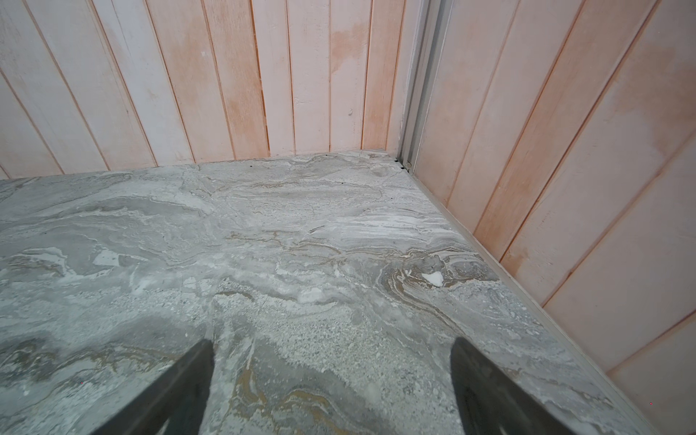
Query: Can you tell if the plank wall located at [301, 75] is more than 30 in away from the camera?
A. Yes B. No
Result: B
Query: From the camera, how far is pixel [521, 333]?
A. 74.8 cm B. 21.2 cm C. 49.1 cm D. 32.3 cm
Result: B
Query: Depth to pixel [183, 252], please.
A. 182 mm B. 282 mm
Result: B
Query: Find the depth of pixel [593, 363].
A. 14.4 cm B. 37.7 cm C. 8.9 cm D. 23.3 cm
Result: D
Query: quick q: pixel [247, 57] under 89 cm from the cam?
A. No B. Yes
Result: B
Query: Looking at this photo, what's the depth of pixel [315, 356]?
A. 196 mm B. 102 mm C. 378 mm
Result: A
